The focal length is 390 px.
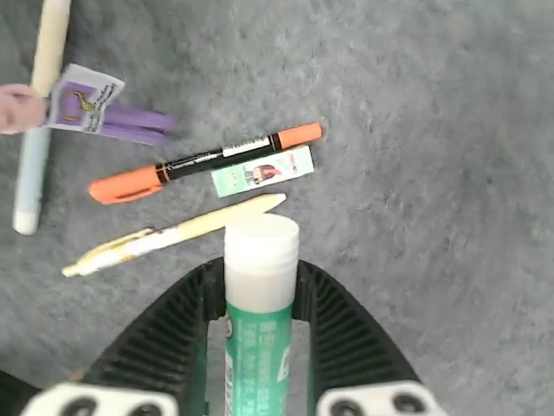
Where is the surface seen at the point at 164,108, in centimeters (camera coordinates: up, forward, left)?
(5.9, 22.9, 7.1)

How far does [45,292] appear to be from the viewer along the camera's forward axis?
0.249 meters

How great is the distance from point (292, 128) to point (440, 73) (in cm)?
9.7

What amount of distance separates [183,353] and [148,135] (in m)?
0.164

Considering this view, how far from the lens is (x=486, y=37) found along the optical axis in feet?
0.777

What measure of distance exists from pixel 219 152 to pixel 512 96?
18.7 centimetres

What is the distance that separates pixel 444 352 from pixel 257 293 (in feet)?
0.743

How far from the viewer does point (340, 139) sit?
9.59 inches

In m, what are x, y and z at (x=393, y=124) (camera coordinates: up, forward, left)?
(0.053, 0.244, -0.068)

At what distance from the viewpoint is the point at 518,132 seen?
253 millimetres

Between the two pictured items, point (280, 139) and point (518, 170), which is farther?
point (518, 170)

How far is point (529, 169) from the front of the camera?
0.854ft

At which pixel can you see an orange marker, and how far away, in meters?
(203, 161), 0.229 meters

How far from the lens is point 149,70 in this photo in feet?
0.734

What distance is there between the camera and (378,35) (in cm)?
23.1

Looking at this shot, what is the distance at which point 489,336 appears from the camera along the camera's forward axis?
287 mm

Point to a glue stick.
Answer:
[260,251]

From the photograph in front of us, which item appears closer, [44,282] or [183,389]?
[183,389]

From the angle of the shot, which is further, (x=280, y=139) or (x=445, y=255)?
(x=445, y=255)
